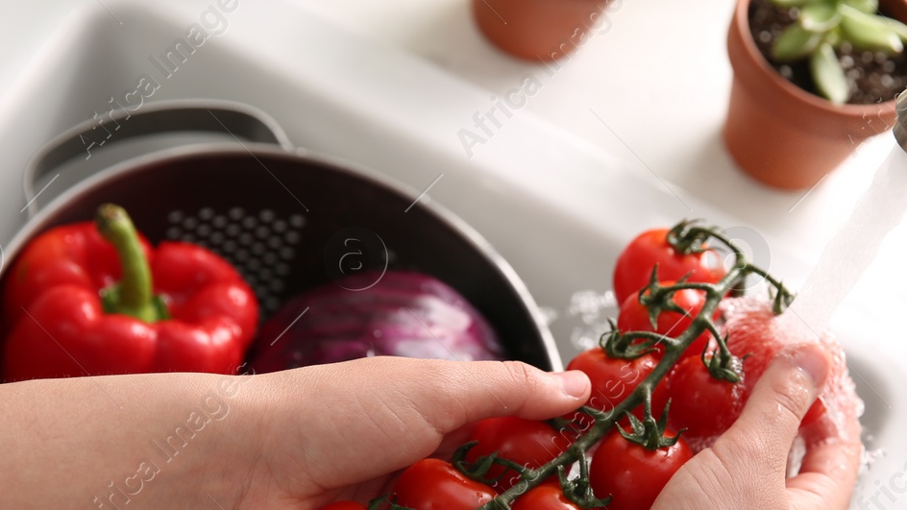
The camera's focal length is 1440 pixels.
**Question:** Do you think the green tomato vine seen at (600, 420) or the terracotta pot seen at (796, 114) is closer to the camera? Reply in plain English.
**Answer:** Closer: the green tomato vine

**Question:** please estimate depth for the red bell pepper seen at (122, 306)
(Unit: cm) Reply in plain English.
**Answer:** Close to 52.6 centimetres.

